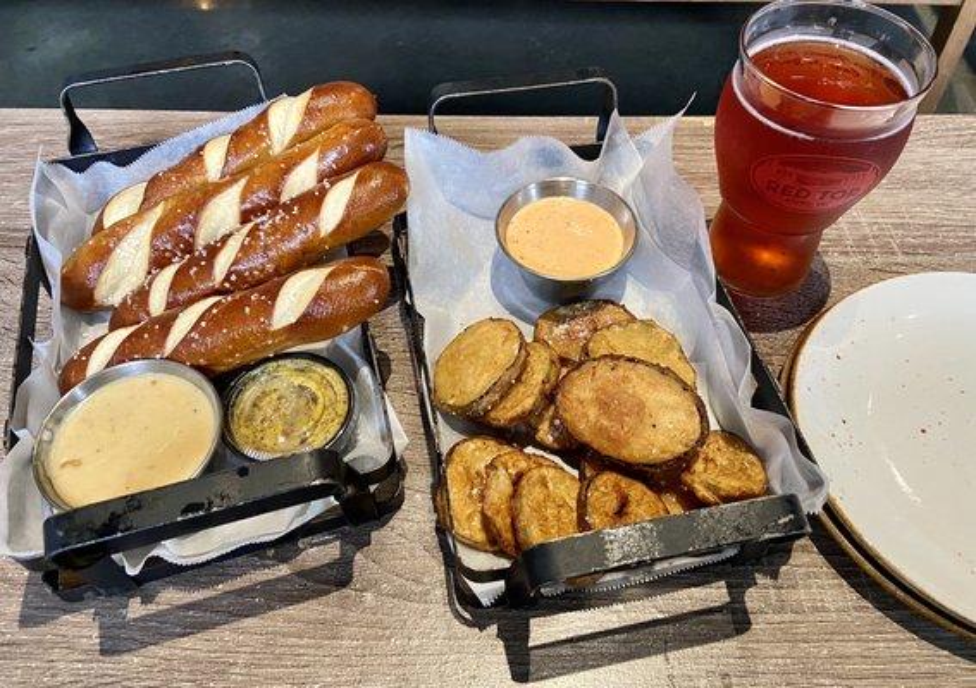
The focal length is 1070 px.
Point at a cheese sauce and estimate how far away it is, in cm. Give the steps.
Position in the image: (131, 439)
Endpoints: (47, 475), (210, 403)
Size in the image = sqrt((210 - 47)^2 + (475 - 403)^2) = 178 px
Real size: about 7.4 cm
Distance = focal length * real size / size in the image = 1070 * 7.4 / 178 = 44.5 cm
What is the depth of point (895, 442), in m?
0.431
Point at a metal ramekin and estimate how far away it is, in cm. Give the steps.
Position in the image: (92, 389)
Endpoints: (31, 453), (205, 377)
Size in the image = sqrt((205 - 31)^2 + (453 - 377)^2) = 190 px
Real size: about 7.9 cm
Distance = focal length * real size / size in the image = 1070 * 7.9 / 190 = 44.5 cm
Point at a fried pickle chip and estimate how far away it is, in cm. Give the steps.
Position in the image: (630, 410)
Endpoints: (556, 389), (706, 432)
Size in the image = sqrt((706 - 556)^2 + (432 - 389)^2) = 156 px
Real size: about 6.1 cm
Distance = focal length * real size / size in the image = 1070 * 6.1 / 156 = 41.8 cm
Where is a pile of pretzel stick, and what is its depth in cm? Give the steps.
Position in the image: (241, 239)
Endpoints: (59, 380), (386, 147)
Size in the image = sqrt((386 - 59)^2 + (380 - 147)^2) = 402 px
Real size: about 19.1 cm
Distance = focal length * real size / size in the image = 1070 * 19.1 / 402 = 50.8 cm
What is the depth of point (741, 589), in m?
0.417
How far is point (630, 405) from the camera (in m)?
0.414
